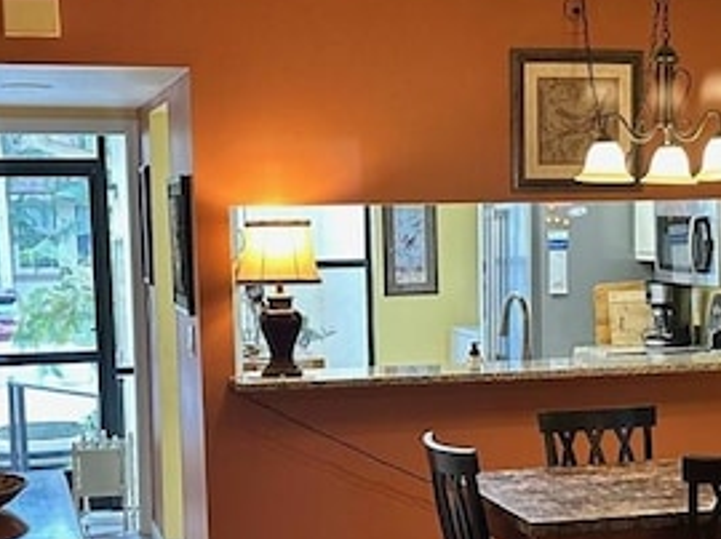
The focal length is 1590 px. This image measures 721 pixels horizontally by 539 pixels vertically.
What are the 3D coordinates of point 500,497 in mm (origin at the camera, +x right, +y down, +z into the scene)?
(405, 660, 4552)

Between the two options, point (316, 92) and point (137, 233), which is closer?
point (316, 92)

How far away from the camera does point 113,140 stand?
8.11 metres

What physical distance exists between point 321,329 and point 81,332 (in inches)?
54.1

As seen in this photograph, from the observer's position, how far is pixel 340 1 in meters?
5.66

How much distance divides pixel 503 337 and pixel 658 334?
2.79ft

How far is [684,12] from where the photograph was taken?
234 inches

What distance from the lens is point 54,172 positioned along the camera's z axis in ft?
27.2

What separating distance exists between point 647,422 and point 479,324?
279cm

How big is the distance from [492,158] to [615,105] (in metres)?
0.51

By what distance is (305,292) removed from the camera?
7700 millimetres

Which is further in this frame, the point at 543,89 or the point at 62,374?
the point at 62,374

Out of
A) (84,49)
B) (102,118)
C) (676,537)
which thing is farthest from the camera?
(102,118)

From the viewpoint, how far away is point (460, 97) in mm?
5789

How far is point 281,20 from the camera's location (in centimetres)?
562

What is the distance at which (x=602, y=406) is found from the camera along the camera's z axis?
595 cm

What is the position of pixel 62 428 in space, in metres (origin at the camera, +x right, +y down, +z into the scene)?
(-1.56, 0.84, 8.47)

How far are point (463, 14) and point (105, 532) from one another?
143 inches

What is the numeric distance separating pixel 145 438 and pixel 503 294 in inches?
75.0

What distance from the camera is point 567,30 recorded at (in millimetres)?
5857

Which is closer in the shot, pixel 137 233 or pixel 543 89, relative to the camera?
pixel 543 89

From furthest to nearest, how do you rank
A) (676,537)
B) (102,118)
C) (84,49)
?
1. (102,118)
2. (84,49)
3. (676,537)

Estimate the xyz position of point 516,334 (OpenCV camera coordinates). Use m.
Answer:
(0.77, 0.32, 7.82)
